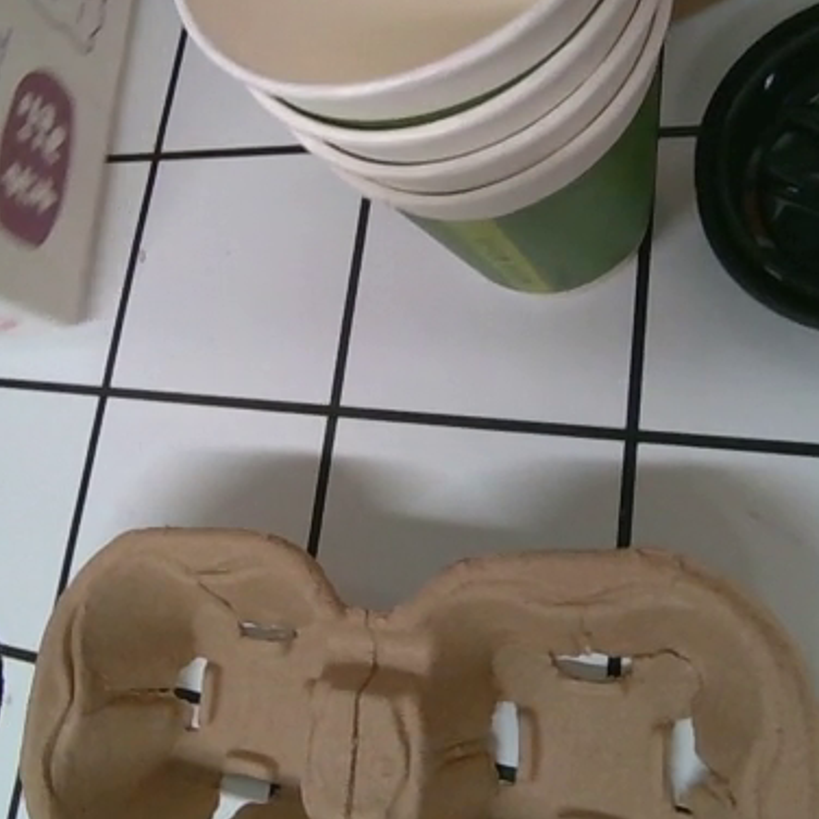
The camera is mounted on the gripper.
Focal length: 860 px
Toward which side of the image, left or right, must the cup carrier at pixel (x=218, y=645) move to be horizontally centred? Answer: Right.
Is the gripper's fingertip position past the cup carrier at pixel (x=218, y=645) after moving 90 mm forward? Answer: No.
